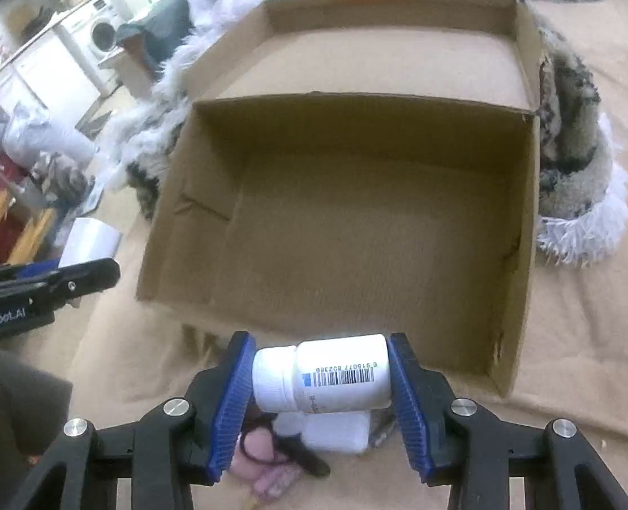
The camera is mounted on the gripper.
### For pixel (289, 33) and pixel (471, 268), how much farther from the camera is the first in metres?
About 0.082 m

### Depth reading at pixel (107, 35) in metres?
About 2.086 m

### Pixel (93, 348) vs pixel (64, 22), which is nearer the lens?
Pixel (93, 348)

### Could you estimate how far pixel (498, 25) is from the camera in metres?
About 0.261 m

